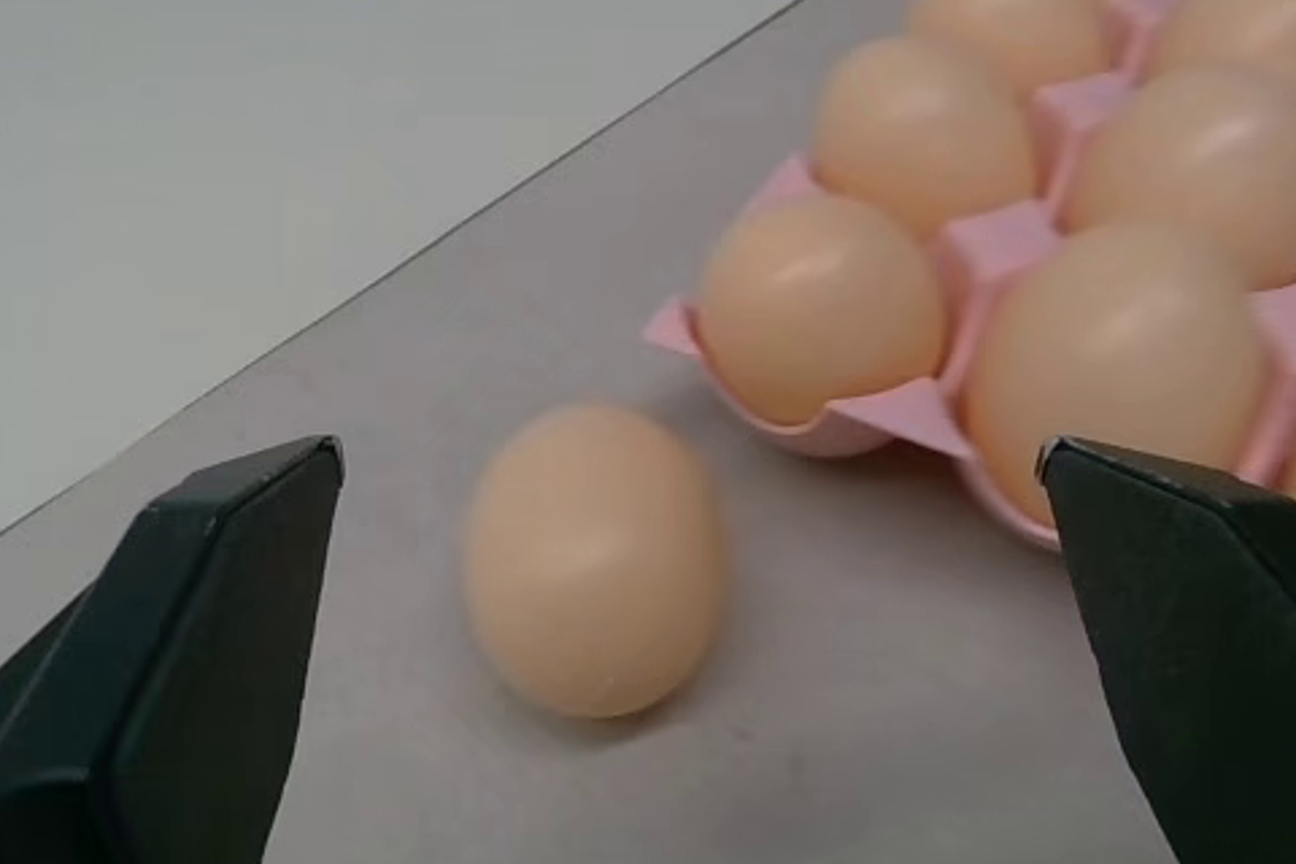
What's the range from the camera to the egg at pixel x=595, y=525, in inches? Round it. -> 6 inches
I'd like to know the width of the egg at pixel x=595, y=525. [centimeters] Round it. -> 4 centimeters
